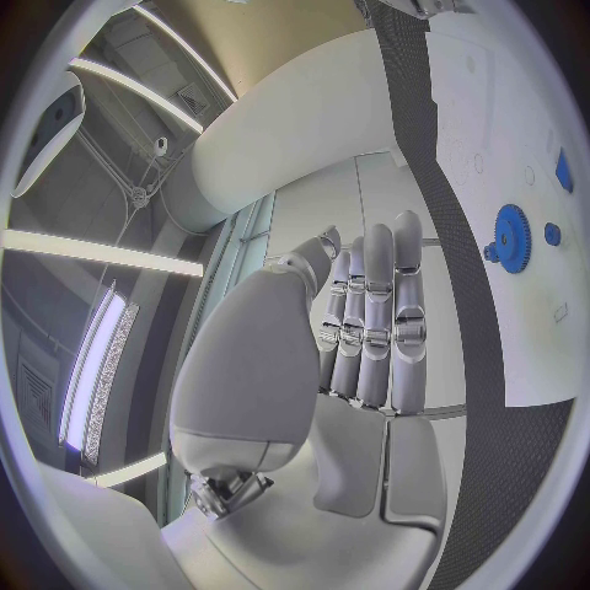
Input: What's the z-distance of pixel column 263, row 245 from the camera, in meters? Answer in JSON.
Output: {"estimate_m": 1.701}
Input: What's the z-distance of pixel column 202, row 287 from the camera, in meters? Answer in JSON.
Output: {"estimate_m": 1.414}
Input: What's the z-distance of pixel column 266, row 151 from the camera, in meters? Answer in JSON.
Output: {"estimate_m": 1.094}
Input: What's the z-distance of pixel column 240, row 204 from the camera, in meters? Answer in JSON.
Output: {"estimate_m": 1.485}
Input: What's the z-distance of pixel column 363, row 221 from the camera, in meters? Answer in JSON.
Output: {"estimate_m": 1.208}
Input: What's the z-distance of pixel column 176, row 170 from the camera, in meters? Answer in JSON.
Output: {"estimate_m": 1.264}
